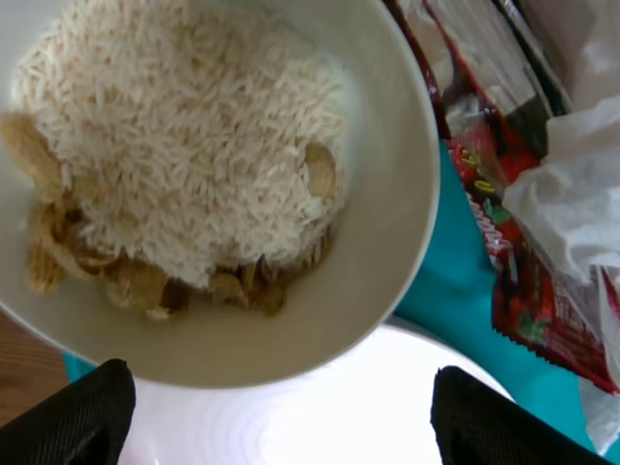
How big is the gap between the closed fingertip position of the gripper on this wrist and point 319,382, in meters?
0.093

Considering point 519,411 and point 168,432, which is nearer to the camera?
point 519,411

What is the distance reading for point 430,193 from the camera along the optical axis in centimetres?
8.9

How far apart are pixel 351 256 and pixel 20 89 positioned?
9.8 cm

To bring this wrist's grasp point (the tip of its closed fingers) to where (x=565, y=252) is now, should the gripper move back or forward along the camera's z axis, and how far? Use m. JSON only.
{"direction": "back", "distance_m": 0.020}

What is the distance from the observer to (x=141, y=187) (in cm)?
11.4

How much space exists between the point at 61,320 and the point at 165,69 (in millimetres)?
76

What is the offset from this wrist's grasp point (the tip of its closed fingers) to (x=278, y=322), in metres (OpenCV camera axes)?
(-0.003, -0.006, 0.034)

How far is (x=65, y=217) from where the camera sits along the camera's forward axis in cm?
11.0

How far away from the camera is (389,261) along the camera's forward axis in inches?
4.13

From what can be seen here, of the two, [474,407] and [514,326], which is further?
[514,326]

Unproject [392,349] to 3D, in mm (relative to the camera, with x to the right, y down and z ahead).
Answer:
(32, 46, 167)

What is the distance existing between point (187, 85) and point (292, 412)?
148 millimetres

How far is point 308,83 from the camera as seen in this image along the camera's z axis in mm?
114

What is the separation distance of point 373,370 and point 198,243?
0.097m

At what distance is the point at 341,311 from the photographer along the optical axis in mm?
115

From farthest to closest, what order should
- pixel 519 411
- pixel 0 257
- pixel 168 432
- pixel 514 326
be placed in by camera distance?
pixel 168 432, pixel 514 326, pixel 0 257, pixel 519 411

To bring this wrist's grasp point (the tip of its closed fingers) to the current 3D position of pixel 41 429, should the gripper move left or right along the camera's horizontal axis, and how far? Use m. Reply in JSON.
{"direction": "left", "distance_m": 0.033}

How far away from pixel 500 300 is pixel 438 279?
0.95 inches

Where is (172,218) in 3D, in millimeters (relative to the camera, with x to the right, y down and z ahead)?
(-39, -4, 116)

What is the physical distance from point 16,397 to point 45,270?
0.127m

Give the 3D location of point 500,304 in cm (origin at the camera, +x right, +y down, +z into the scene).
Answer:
(6.0, 2.3, 13.7)

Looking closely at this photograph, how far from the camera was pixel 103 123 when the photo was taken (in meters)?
0.109

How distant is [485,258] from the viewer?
153 millimetres

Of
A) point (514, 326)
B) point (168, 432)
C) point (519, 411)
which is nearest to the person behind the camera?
point (519, 411)

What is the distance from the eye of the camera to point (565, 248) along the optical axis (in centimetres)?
7.5
